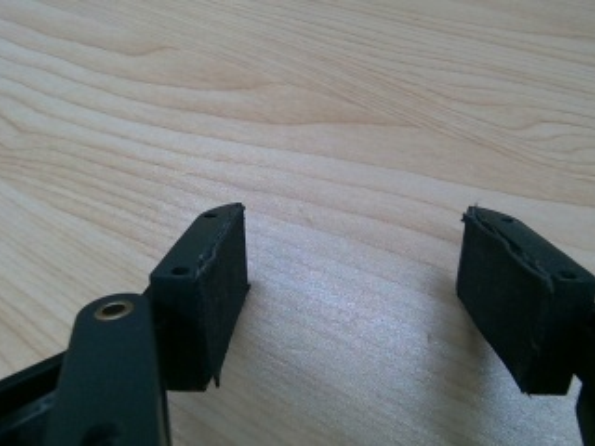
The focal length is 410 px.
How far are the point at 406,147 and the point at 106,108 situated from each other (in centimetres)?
11.0

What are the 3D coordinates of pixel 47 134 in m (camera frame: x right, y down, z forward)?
(-0.087, -0.031, 0.145)

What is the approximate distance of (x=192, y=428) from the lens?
8.9cm

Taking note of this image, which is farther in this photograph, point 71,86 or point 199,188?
point 71,86

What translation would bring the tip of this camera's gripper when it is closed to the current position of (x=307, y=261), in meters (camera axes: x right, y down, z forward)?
(-0.013, 0.004, 0.000)

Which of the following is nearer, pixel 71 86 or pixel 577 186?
pixel 577 186

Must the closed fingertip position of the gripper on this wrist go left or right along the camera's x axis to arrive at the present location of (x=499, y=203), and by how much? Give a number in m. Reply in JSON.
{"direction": "right", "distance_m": 0.046}

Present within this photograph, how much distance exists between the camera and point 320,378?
0.09 meters

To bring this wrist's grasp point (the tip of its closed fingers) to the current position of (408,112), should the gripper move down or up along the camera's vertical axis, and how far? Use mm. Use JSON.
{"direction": "up", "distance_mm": 47}

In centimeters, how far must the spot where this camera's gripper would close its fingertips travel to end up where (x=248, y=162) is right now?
4.7

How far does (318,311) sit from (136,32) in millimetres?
155

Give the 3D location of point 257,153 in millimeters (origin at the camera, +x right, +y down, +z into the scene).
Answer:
(-13, -23, 136)

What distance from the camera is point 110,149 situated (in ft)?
0.46

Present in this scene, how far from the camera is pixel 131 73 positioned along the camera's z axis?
165mm

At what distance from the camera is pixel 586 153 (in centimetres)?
13.1

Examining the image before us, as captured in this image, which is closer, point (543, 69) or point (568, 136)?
point (568, 136)

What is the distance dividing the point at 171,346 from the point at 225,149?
0.281 feet

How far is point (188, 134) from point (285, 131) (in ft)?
0.11

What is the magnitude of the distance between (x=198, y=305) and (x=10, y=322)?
72 millimetres

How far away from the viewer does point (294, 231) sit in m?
0.12

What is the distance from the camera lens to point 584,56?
164 millimetres

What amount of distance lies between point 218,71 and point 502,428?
0.15 meters

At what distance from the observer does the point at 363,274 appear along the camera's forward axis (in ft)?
0.36

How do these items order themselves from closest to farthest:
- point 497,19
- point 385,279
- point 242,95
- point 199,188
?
point 385,279 → point 199,188 → point 242,95 → point 497,19

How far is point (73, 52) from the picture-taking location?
6.90 inches

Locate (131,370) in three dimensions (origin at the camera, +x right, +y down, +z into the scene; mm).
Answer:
(-20, 18, 49)

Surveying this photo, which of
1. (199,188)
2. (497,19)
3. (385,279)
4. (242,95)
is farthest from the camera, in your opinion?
(497,19)
